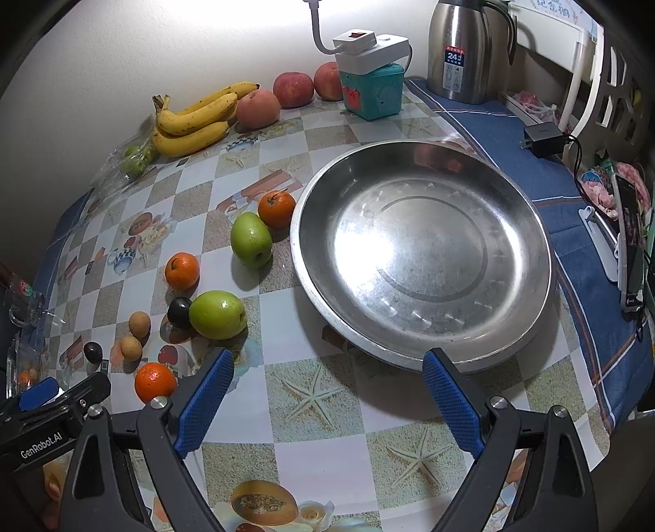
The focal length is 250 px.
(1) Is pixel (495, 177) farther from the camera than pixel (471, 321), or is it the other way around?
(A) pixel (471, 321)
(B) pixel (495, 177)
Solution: B
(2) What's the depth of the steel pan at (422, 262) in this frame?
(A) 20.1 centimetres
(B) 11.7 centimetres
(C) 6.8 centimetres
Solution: A
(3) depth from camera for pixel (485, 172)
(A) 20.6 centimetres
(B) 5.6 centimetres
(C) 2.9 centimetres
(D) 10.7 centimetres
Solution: A
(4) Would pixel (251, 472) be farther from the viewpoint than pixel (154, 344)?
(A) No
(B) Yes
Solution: A
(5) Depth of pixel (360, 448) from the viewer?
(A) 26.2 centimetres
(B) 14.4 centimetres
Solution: B
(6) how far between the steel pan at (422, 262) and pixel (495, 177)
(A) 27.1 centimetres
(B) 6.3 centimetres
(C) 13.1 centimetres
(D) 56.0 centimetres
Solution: C
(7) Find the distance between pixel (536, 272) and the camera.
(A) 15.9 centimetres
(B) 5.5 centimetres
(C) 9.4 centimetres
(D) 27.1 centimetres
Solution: A
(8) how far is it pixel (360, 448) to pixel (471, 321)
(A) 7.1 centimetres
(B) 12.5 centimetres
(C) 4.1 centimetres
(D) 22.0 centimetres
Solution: B
